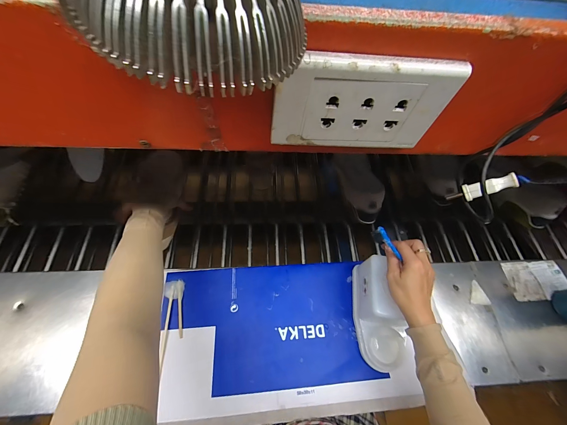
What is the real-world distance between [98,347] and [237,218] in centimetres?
65.0

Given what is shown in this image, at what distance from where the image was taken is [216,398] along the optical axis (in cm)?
41.3

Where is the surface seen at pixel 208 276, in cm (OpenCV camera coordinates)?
(-15.8, 13.3, 51.2)

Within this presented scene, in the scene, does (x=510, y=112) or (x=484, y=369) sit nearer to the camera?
(x=510, y=112)

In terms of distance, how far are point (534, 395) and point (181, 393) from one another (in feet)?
5.48

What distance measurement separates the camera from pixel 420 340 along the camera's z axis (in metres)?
0.37

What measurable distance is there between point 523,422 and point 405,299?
1435mm

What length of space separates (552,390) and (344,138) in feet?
6.06

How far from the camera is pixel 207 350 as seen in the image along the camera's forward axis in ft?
1.47

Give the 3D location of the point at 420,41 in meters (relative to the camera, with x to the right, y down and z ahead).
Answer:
(0.077, -0.097, 0.138)

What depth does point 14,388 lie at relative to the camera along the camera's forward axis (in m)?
0.42

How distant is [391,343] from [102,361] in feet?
1.47

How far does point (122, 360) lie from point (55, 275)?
40.8 cm

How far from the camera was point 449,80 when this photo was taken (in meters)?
0.15

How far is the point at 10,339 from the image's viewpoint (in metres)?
0.44

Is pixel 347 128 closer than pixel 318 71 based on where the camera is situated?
No

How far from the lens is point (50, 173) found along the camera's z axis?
71.1 cm

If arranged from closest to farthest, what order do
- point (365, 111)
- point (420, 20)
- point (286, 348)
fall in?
1. point (420, 20)
2. point (365, 111)
3. point (286, 348)

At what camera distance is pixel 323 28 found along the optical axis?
0.428 feet

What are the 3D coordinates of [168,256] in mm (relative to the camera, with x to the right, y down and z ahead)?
(-275, 106, 583)

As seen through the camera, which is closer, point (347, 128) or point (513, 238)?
point (347, 128)

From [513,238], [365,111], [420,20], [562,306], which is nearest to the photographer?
[420,20]

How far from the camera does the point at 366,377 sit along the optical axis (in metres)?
0.45
